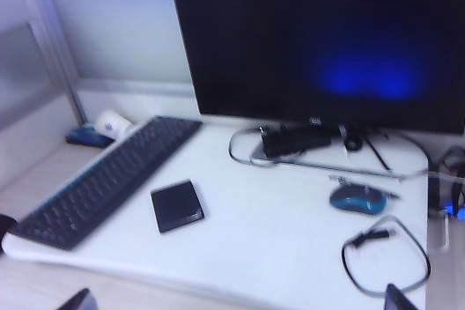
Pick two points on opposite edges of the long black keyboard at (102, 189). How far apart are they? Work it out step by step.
Real size ≈ 43.1 cm
Opposite edges: (38, 242), (190, 119)
Size in the image = √((190 − 38)² + (242 − 119)²) = 196 px
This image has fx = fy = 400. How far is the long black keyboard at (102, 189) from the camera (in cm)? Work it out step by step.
Depth = focal length × real size / size in the image = 400 × 43.1 / 196 = 88.0 cm
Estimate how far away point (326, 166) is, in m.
0.812
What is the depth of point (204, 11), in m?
0.760
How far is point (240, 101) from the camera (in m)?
0.840
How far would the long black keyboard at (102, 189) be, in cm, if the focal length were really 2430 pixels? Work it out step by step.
Depth = focal length × real size / size in the image = 2430 × 43.1 / 196 = 534.4 cm
